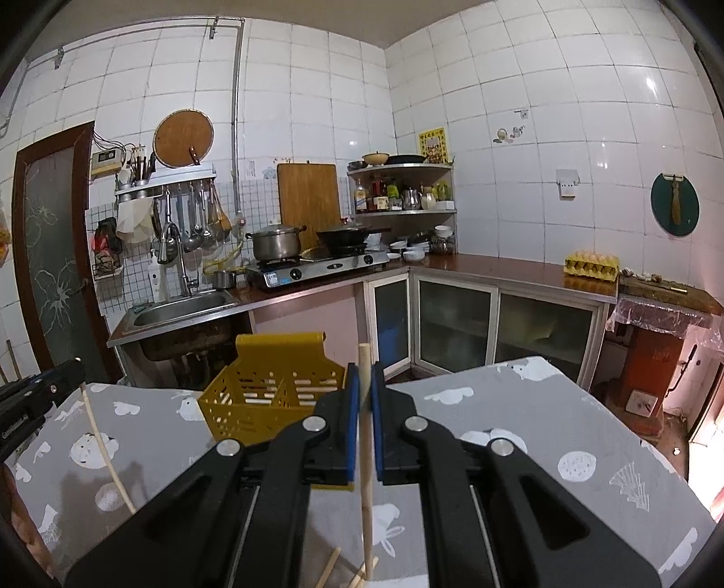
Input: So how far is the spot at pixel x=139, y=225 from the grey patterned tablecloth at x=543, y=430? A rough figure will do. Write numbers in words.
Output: one hundred sixty-three centimetres
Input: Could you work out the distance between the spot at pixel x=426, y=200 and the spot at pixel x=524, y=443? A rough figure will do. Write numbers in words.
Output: one hundred seventy-three centimetres
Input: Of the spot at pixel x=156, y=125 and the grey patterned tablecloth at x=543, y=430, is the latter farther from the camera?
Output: no
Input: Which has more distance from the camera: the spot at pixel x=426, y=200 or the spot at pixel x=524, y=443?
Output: the spot at pixel x=426, y=200
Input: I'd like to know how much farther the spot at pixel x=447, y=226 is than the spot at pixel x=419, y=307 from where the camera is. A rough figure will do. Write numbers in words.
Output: twenty-eight centimetres
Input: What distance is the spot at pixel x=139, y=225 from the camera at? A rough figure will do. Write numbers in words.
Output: one hundred one centimetres
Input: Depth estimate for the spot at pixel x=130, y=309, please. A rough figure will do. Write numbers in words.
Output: one hundred eleven centimetres
